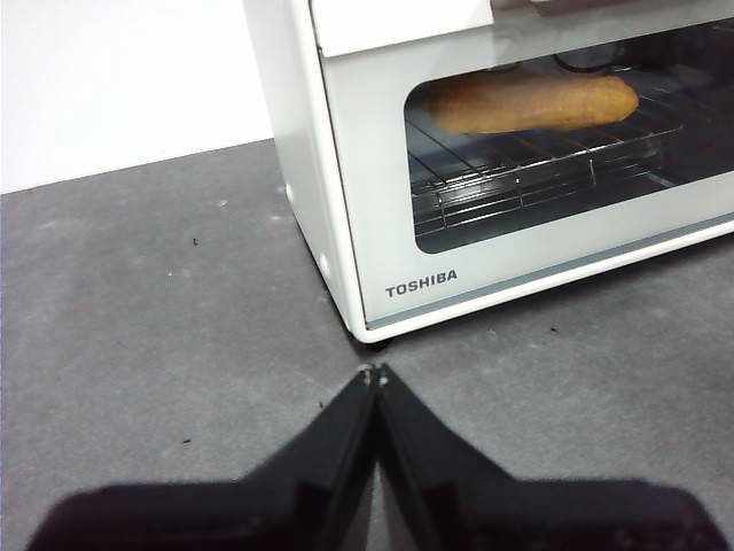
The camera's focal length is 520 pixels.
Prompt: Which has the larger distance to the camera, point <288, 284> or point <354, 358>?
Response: Between point <288, 284> and point <354, 358>, the one lying at greater depth is point <288, 284>.

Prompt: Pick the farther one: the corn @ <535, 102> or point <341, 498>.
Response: Comparing how far the corn @ <535, 102> and point <341, 498> are from the camera, the farther is the corn @ <535, 102>.

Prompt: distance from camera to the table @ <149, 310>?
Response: The table @ <149, 310> lies at roughly 39.1 centimetres from the camera.

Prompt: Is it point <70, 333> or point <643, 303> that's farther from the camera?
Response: Measured from the camera, the farther of point <70, 333> and point <643, 303> is point <70, 333>.

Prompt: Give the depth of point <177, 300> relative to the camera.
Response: Along the camera's viewing axis, point <177, 300> is 39.8 centimetres out.

